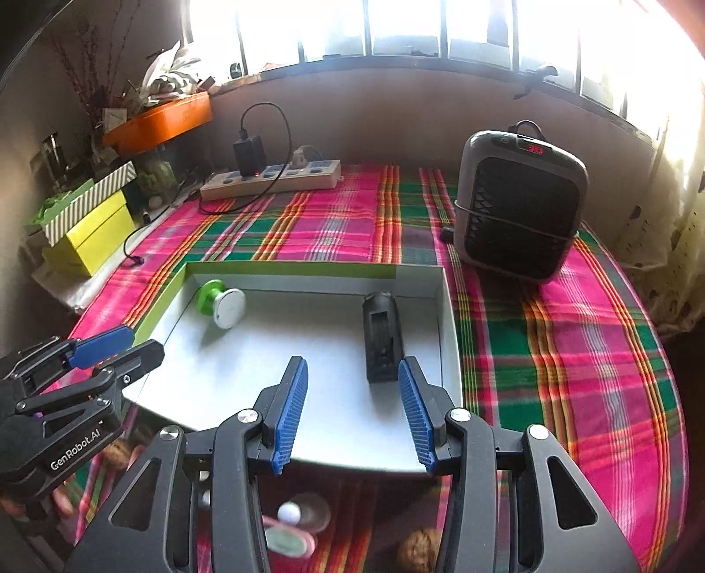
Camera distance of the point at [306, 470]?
Estimated at 13.7 cm.
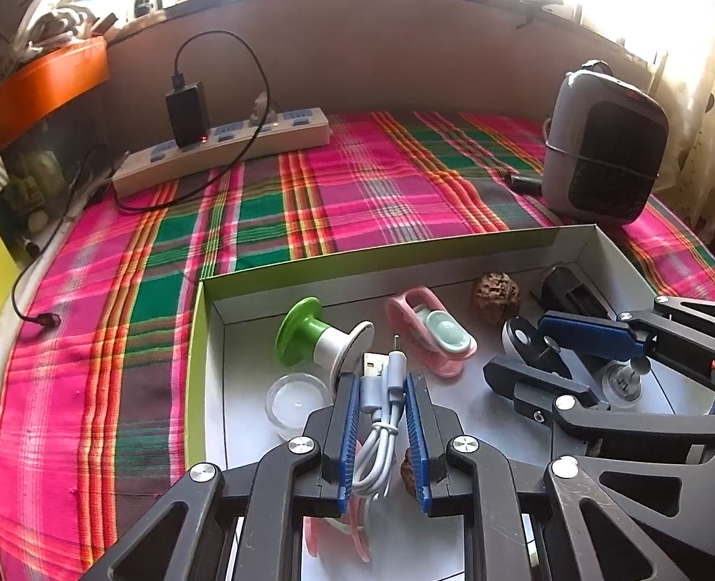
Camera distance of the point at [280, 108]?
Estimated at 41.6 cm.
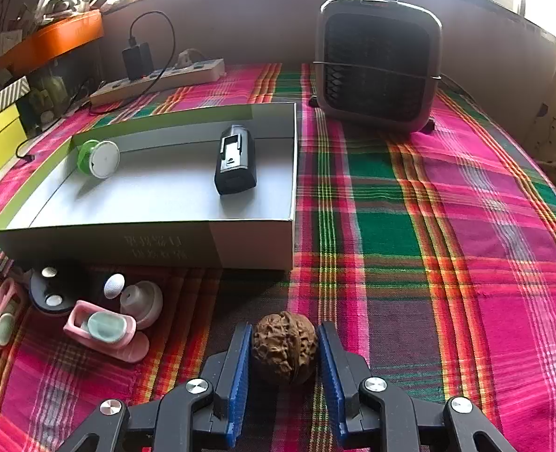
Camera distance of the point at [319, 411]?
Estimated at 9.9 cm.
